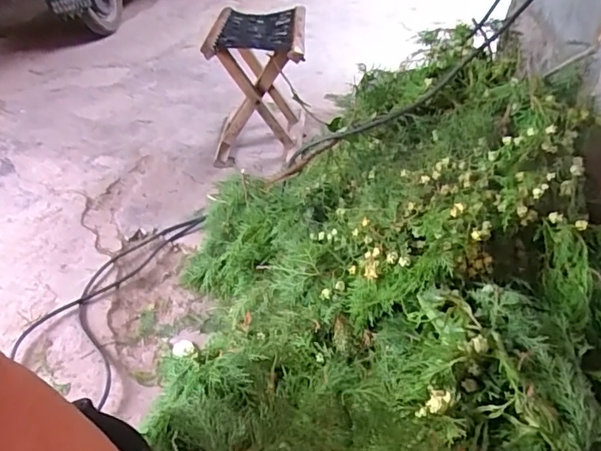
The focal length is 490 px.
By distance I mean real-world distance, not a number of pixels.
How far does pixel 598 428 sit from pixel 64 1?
6.610ft

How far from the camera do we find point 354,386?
2.047 feet

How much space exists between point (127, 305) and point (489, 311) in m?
0.677

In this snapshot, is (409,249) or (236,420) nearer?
(236,420)

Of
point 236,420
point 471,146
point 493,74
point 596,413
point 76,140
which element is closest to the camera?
point 596,413

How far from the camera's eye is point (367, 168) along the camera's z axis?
2.905 ft

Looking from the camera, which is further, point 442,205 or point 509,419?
point 442,205

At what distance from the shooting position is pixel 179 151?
1.431 metres

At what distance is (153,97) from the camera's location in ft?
5.498

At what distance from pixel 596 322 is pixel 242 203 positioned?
0.725 metres

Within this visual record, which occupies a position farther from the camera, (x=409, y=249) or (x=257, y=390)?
(x=409, y=249)

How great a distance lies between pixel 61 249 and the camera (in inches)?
42.23

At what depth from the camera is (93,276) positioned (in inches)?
39.72

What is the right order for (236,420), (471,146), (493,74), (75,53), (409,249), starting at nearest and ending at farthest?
(236,420) → (409,249) → (471,146) → (493,74) → (75,53)

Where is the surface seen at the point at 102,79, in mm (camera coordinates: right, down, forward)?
(-697, -511, 1708)

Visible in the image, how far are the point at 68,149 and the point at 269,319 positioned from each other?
3.102ft

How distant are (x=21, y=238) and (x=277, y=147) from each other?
0.669m

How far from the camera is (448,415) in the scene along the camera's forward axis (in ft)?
1.674

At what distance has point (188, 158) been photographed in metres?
1.400

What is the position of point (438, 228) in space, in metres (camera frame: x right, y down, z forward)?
(0.193, 0.005, 0.705)

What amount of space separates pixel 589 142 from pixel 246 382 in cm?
66.4

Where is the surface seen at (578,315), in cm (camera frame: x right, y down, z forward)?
(38.5, 12.5, 70.1)

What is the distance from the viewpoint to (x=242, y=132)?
1.367m
